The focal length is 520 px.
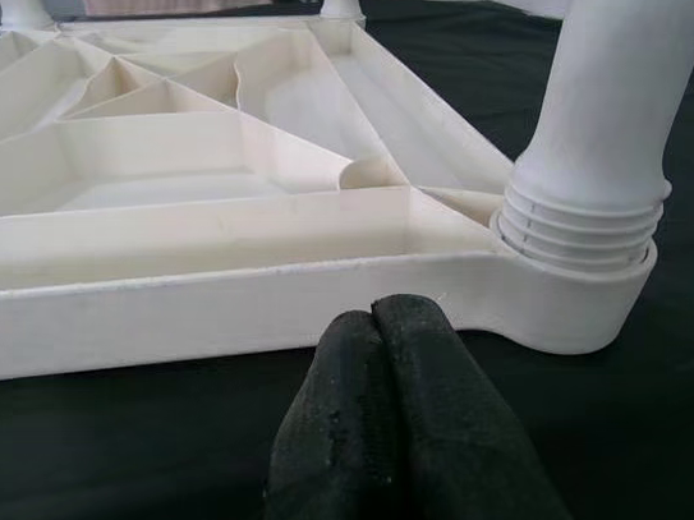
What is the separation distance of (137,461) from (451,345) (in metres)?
0.124

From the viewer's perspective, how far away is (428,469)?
0.191ft

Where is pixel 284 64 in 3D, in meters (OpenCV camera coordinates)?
(-0.058, -0.184, 0.493)

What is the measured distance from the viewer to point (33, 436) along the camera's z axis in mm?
163

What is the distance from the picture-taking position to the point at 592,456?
0.571 ft

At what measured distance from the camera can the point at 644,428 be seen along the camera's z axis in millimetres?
181

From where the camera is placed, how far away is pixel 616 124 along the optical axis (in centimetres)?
15.1

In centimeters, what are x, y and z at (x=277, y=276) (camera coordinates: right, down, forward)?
(-2.1, 0.5, 16.3)

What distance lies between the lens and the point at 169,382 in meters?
0.179

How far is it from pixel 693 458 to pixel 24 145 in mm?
327

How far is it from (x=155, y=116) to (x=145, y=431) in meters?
0.185

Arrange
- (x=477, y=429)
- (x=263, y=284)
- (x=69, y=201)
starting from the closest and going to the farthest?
(x=477, y=429) → (x=263, y=284) → (x=69, y=201)

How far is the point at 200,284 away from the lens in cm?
15.9

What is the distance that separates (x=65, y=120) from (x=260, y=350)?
0.190m

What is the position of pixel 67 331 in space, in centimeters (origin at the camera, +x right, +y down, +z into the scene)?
(-8.8, 2.3, 16.4)

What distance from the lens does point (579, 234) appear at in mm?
164

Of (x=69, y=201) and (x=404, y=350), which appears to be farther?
(x=69, y=201)

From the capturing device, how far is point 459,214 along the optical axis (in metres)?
0.194

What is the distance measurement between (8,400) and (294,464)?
0.508 feet

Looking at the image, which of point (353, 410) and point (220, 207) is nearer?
point (353, 410)

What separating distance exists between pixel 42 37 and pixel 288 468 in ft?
1.886

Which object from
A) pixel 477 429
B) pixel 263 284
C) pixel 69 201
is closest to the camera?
pixel 477 429

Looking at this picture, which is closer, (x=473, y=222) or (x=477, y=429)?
(x=477, y=429)
